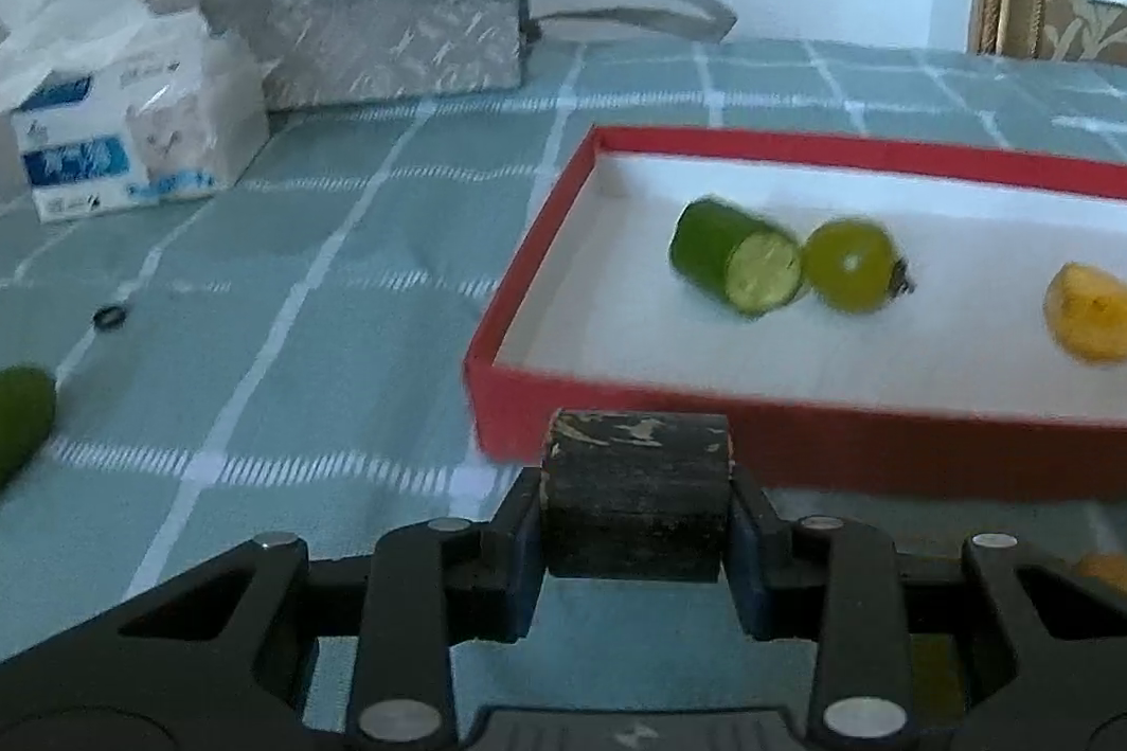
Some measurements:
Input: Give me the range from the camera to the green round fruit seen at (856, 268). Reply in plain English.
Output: Depth: 26.4 cm.
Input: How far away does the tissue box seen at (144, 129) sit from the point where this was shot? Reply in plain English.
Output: 34.8 cm from the camera.
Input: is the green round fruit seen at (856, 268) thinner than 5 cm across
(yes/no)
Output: yes
